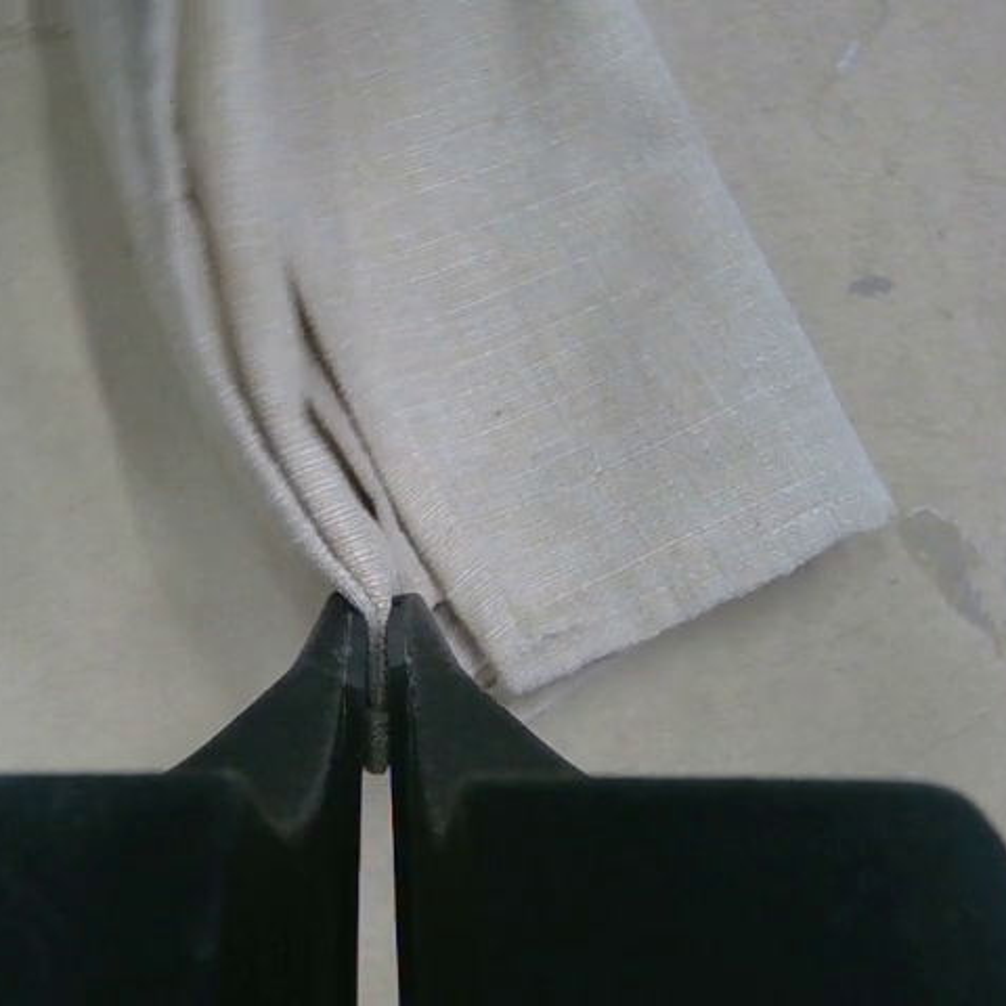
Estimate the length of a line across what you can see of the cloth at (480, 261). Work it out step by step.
True size ≈ 11.1 cm
Edge pixels: (211, 398), (705, 147)
Apparent size = √((705 - 211)² + (398 - 147)²) = 554 px
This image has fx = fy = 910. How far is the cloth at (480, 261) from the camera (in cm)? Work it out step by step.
Distance from the camera = focal length × true size / apparent size = 910 × 11.1 / 554 = 18.2 cm
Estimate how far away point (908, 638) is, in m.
0.204
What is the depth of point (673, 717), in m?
0.197
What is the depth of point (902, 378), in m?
0.206
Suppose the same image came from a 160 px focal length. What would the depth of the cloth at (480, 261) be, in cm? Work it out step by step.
Distance from the camera = focal length × true size / apparent size = 160 × 11.1 / 554 = 3.2 cm
